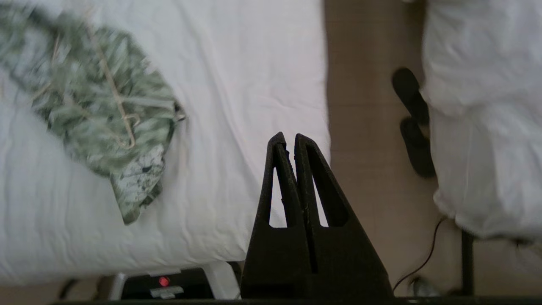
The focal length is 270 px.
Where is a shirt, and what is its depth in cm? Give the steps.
Pixel: (97, 105)
Opposite edges: (47, 127), (142, 51)
Size in pixels = √((142 - 47)² + (127 - 51)²) = 122 px
Actual size ≈ 24.8 cm
Depth = focal length · actual size / size in pixels = 270 · 24.8 / 122 = 54.9 cm
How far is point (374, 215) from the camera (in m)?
1.213
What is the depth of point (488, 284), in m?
1.154
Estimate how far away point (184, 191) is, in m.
0.586
